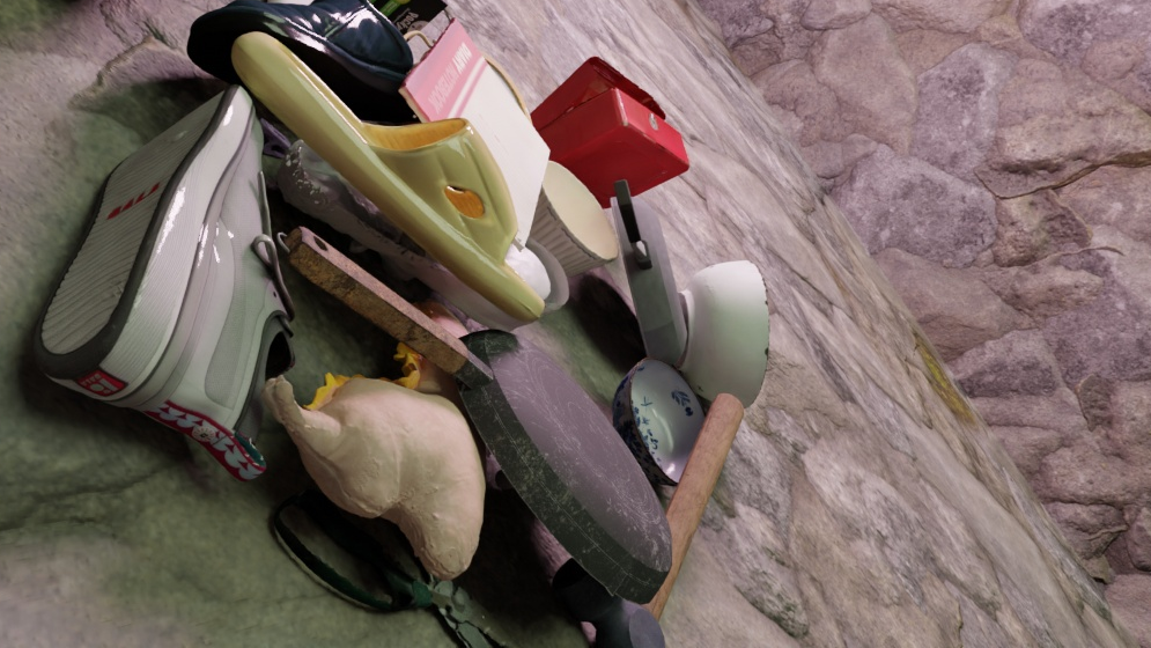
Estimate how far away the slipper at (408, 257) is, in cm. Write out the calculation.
Edges: (276, 180), (563, 305)
Real size across the view ≈ 23.2 cm
Size in the image = √((563 − 276)² + (305 − 180)²) = 313 px
Focal length ≈ 1060 px
Depth = focal length × real size / size in the image = 1060 × 23.2 / 313 = 78.6 cm
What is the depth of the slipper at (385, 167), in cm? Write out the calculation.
Edges: (241, 35), (544, 306)
Real size across the view ≈ 26.2 cm
Size in the image = √((544 − 241)² + (306 − 35)²) = 407 px
Depth = focal length × real size / size in the image = 1060 × 26.2 / 407 = 68.2 cm
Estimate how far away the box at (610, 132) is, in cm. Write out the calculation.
Edges: (573, 71), (674, 177)
Real size across the view ≈ 16.4 cm
Size in the image = √((674 − 573)² + (177 − 71)²) = 146 px
Depth = focal length × real size / size in the image = 1060 × 16.4 / 146 = 119.1 cm
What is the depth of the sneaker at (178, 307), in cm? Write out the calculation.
Edges: (235, 85), (235, 478)
Real size across the view ≈ 21.9 cm
Size in the image = 478 − 85 = 393 px
Depth = focal length × real size / size in the image = 1060 × 21.9 / 393 = 59.1 cm
